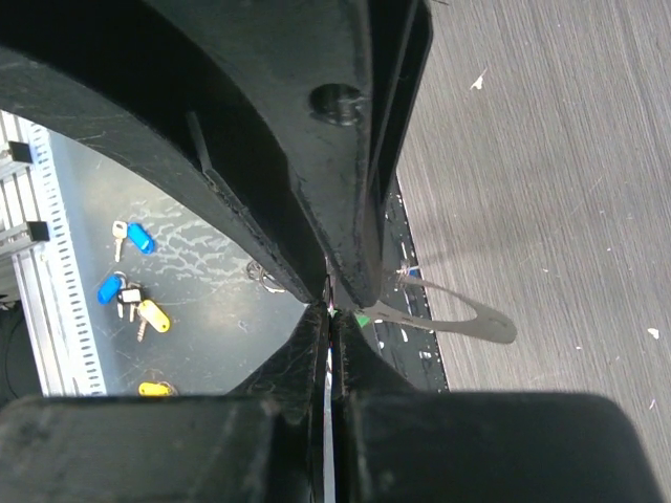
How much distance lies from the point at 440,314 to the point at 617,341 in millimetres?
160

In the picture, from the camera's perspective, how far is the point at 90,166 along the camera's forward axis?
24.07 inches

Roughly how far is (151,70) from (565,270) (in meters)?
0.428

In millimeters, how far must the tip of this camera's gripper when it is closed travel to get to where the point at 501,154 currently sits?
346

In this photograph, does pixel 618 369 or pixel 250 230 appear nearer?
pixel 250 230

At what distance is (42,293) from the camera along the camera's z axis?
65.9 centimetres

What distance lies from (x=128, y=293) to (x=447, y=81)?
465 mm

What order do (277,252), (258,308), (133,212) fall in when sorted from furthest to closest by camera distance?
1. (133,212)
2. (258,308)
3. (277,252)

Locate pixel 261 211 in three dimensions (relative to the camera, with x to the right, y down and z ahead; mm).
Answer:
(-17, -9, 103)

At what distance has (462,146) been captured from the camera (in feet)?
1.462

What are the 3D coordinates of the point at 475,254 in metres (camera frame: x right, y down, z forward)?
(0.139, 0.003, 0.447)

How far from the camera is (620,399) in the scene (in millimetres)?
409

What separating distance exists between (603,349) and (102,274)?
60.3cm

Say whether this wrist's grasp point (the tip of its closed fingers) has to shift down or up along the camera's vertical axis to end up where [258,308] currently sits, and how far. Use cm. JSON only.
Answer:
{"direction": "down", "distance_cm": 4.7}

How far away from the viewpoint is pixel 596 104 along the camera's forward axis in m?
0.403

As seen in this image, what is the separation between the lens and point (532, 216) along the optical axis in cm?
42.7

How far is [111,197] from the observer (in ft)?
1.973

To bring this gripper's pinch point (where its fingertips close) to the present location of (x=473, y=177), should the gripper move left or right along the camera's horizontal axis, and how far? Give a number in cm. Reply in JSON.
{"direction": "right", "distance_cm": 13.7}

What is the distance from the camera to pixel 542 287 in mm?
427

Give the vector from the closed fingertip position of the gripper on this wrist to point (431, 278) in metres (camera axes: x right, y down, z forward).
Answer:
(0.100, 0.008, 0.315)

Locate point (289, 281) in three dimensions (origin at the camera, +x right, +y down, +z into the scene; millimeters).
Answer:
(-12, 8, 125)

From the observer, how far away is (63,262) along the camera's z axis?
2.102 feet

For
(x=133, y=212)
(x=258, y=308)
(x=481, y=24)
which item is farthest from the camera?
(x=133, y=212)

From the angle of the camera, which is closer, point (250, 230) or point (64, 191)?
point (250, 230)

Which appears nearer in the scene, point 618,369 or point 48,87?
point 48,87

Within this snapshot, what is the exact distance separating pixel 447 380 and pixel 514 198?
0.643ft

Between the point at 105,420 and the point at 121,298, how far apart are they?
0.626 metres
